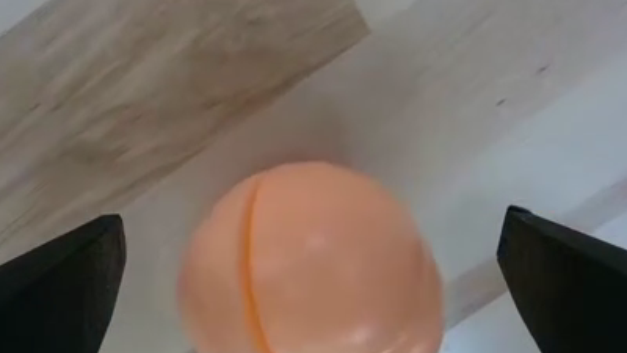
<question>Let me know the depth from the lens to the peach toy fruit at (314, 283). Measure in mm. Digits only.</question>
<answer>90</answer>
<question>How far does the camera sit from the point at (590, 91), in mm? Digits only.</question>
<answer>138</answer>
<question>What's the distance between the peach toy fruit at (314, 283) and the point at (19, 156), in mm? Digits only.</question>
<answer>73</answer>
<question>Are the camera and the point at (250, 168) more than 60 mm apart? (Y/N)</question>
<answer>Y</answer>
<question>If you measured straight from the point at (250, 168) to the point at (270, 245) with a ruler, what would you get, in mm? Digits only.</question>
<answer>36</answer>
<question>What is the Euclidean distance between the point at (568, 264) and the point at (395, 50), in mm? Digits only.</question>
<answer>59</answer>
